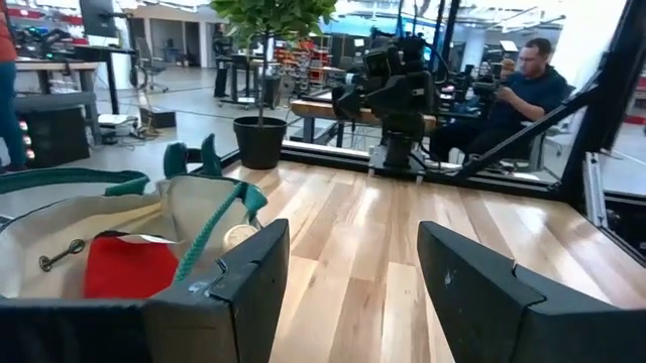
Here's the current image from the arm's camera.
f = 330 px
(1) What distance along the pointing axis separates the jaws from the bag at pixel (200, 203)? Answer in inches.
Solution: About 6.0 inches, forward only.
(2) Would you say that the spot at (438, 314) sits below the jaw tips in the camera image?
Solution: Yes.
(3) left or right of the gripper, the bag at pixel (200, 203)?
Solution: left
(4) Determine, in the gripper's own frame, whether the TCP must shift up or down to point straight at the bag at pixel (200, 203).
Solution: The gripper should go down.
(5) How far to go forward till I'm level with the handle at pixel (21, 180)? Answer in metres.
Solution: About 0.096 metres along the axis.
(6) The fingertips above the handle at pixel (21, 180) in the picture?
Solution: No.
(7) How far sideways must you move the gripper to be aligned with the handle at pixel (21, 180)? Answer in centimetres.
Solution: 20.2 centimetres left.
